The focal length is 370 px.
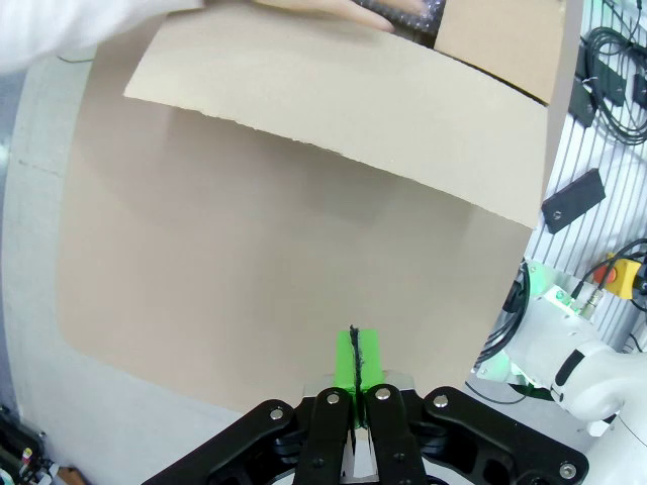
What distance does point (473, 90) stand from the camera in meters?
0.27

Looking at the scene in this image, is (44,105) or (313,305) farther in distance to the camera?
(44,105)

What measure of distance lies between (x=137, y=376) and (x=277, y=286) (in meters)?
0.25

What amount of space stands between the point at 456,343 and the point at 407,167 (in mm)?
290

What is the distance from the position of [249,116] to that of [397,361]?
0.35 meters

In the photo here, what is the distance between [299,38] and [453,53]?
0.13m

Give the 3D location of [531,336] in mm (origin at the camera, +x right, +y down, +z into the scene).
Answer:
(349, 150, 529)

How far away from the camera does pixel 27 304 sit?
4.228 ft

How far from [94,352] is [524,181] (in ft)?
1.87

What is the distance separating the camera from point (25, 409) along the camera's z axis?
1.41m

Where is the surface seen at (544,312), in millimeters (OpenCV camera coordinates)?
(376, 112, 533)

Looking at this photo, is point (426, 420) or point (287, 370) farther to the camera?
point (287, 370)

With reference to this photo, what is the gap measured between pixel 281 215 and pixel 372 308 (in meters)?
0.15

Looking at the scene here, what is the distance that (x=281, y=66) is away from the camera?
0.818ft

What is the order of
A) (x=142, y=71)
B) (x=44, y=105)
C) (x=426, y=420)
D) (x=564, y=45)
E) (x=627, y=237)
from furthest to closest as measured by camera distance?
(x=44, y=105)
(x=627, y=237)
(x=564, y=45)
(x=142, y=71)
(x=426, y=420)

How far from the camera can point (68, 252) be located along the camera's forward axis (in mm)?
410

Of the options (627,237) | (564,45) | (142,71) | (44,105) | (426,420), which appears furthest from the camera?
(44,105)

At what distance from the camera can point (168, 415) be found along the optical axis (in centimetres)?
136.8

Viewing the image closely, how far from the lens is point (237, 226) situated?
0.41 m

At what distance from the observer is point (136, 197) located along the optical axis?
1.293 feet

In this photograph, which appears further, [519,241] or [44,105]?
[44,105]

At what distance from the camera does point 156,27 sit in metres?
0.34

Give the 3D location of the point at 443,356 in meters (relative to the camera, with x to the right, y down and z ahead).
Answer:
(0.161, 0.144, 0.450)
